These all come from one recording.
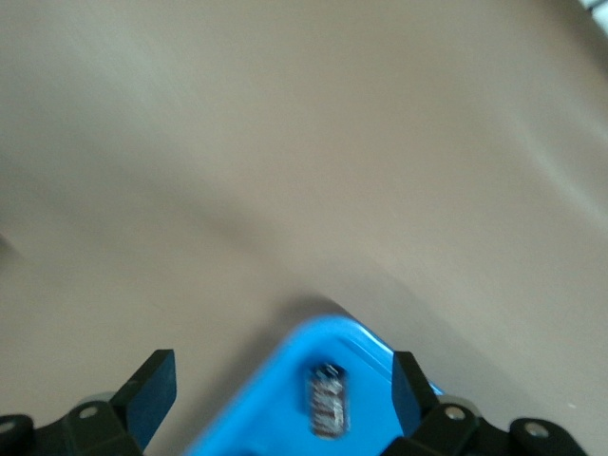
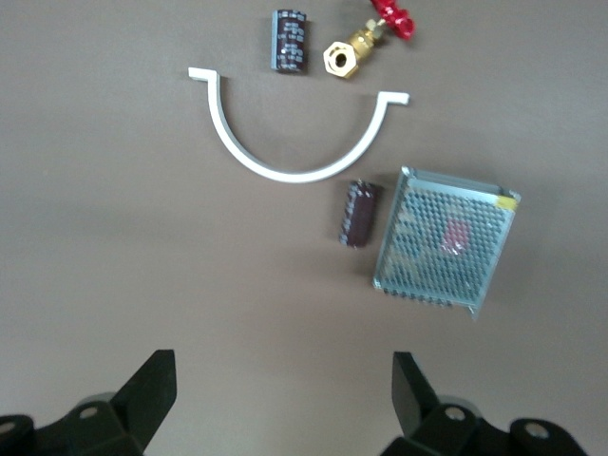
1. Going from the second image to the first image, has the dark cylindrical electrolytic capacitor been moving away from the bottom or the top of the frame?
the top
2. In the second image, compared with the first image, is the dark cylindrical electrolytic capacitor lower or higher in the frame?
higher
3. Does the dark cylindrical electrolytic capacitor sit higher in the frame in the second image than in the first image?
yes
